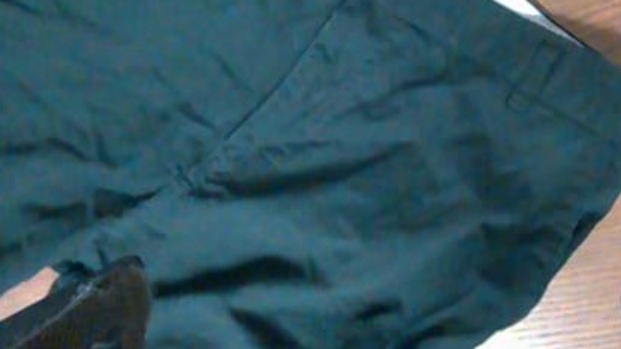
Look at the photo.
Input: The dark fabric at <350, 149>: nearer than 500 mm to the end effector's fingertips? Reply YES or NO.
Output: YES.
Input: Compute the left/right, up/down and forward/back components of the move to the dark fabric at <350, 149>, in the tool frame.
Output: Left 22 mm, down 85 mm, forward 220 mm.
